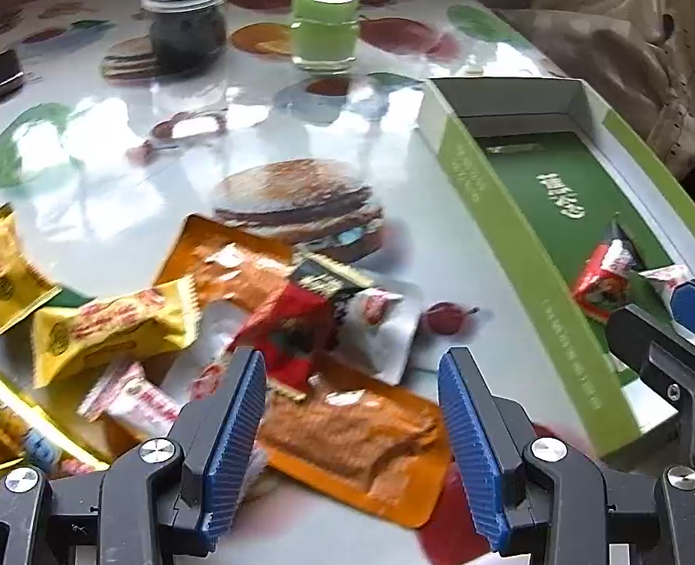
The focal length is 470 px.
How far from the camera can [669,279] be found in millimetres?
233

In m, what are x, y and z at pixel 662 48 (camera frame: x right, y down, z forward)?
(0.463, -0.328, 0.511)

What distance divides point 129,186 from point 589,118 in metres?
0.333

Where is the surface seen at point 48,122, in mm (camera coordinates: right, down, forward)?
(-215, -110, 274)

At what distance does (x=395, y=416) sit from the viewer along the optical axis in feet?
0.616

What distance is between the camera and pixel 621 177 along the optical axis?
303 millimetres

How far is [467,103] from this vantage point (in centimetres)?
30.3

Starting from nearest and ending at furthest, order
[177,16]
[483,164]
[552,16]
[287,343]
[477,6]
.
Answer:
[287,343] → [483,164] → [177,16] → [477,6] → [552,16]

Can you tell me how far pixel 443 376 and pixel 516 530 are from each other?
2.02 inches

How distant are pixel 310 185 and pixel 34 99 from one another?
0.241m

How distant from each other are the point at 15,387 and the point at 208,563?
107mm

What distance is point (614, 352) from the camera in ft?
0.462

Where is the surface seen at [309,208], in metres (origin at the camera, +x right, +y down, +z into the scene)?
(-0.021, -0.040, 0.254)

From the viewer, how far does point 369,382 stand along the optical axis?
7.64 inches

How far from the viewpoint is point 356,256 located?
0.240m

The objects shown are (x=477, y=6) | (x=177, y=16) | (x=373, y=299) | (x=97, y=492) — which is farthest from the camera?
(x=477, y=6)

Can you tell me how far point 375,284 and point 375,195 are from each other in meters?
0.068

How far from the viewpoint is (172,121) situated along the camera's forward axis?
0.285m

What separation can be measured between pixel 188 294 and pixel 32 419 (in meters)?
0.089

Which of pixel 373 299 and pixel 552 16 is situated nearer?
pixel 373 299

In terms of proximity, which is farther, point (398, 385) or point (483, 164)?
point (483, 164)

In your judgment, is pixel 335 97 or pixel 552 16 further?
pixel 552 16

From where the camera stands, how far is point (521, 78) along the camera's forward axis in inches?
11.82
